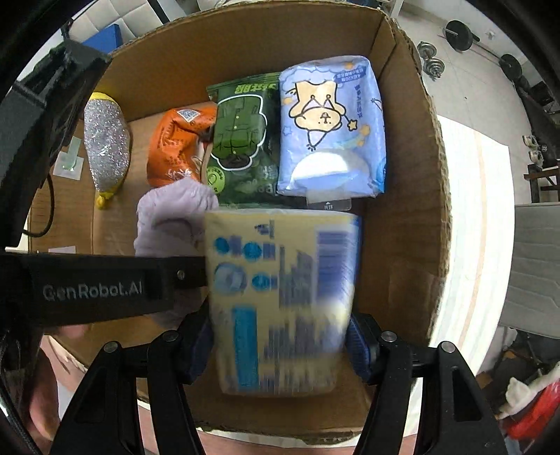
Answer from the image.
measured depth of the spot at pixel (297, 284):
3.2 inches.
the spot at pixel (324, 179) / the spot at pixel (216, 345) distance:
4.3 inches.
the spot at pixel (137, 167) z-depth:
7.9 inches.
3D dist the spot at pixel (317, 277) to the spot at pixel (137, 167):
9.2 inches.
